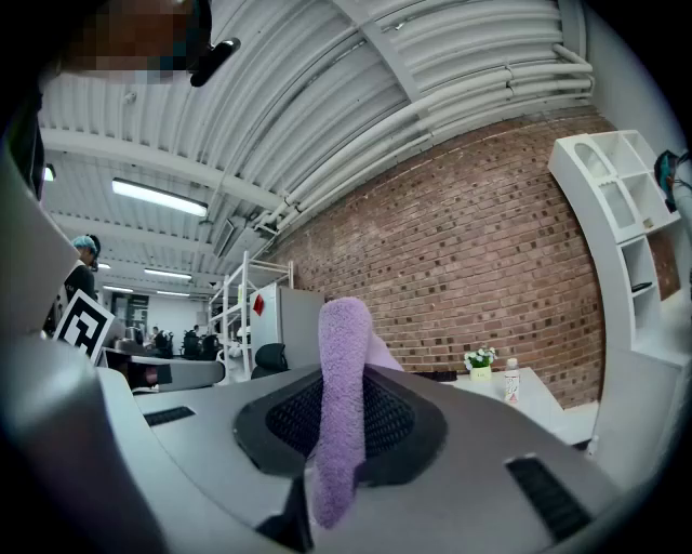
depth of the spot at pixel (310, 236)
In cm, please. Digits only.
197.8

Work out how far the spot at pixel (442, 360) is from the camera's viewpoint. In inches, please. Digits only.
37.2

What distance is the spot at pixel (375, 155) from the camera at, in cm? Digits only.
119.5

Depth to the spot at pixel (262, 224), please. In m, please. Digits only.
2.001

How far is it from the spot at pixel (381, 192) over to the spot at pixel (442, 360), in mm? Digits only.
1495

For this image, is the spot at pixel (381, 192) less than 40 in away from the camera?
No

